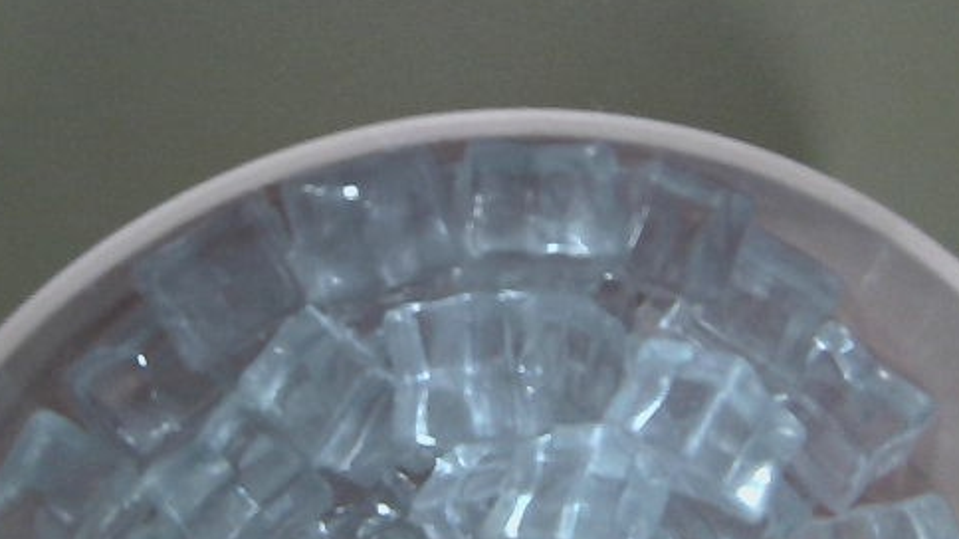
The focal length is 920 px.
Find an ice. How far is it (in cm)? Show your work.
Pixel: (862, 415)
Endpoints: (794, 476), (885, 368)
Size in the image = sqrt((885 - 794)^2 + (476 - 368)^2) = 141 px
Physical size: about 2.6 cm
Distance from the camera = focal length * physical size / size in the image = 920 * 2.6 / 141 = 17.0 cm
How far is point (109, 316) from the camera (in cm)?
16.0
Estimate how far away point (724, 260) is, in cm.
16.5
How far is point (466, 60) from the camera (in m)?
0.22
